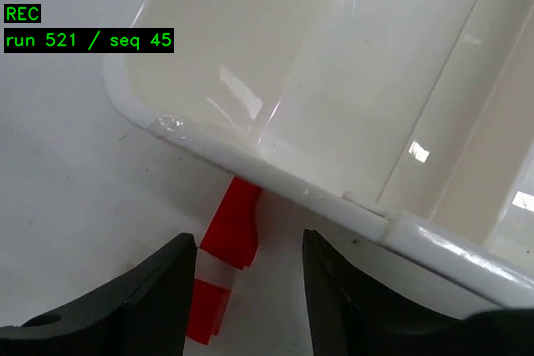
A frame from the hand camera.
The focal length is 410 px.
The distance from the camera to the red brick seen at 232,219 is sixteen centimetres.
